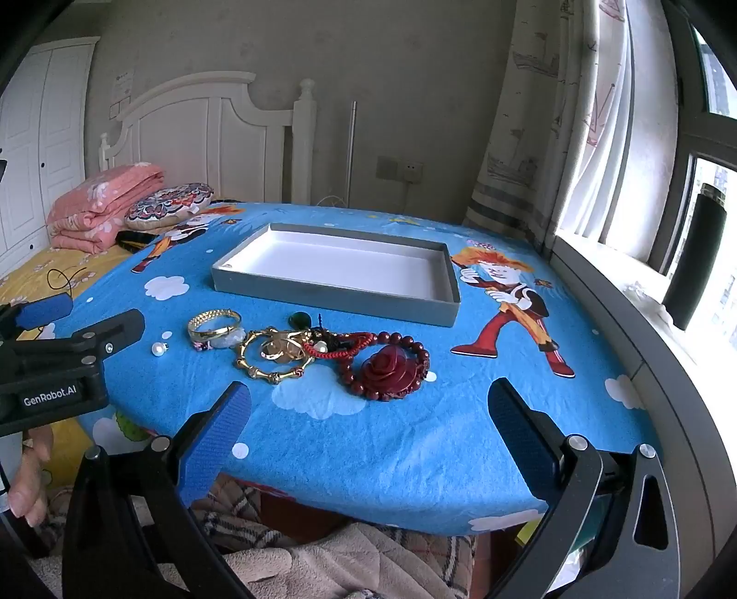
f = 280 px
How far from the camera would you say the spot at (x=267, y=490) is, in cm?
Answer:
Approx. 16.1 cm.
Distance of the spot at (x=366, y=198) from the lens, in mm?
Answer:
Approx. 1097 mm.
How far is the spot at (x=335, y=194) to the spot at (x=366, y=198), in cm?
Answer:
Approx. 12.9 cm.
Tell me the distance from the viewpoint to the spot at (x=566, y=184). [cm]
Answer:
Approx. 43.9 cm.
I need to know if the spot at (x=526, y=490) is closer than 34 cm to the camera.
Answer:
Yes.
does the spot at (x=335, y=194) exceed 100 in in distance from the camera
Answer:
No.
